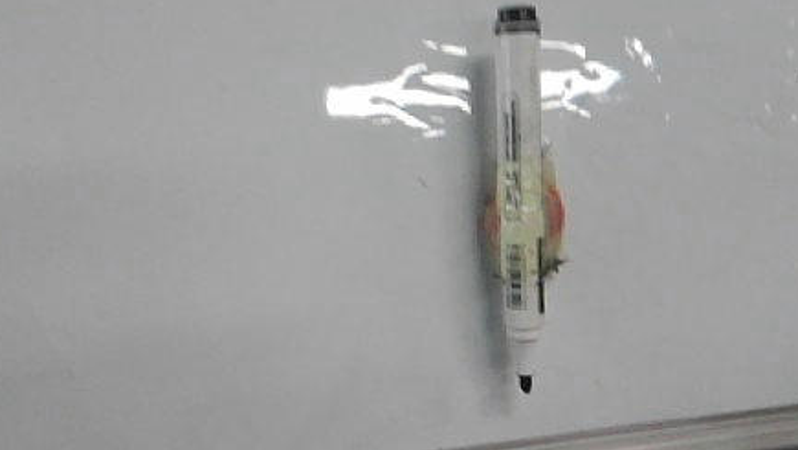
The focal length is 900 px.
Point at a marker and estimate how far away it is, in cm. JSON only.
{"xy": [523, 221], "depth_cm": 30.8}
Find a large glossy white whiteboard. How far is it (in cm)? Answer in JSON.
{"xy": [147, 252], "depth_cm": 31.2}
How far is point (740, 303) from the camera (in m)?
0.352
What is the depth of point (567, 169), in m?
0.334
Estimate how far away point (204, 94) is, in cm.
30.8
